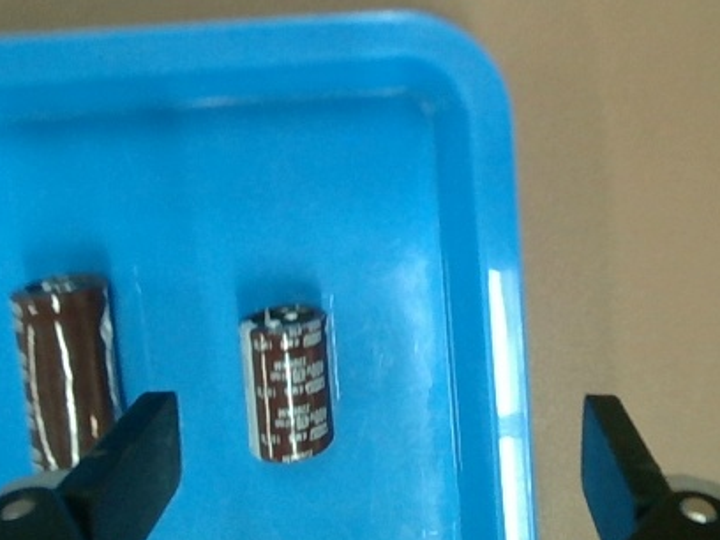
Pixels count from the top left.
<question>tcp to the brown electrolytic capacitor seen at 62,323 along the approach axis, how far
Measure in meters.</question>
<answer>0.055 m.</answer>
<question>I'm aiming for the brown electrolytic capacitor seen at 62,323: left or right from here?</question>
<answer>Left.</answer>
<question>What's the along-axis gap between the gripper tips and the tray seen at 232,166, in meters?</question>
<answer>0.086 m.</answer>
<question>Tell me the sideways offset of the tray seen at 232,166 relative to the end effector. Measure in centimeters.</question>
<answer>5.8 cm left.</answer>
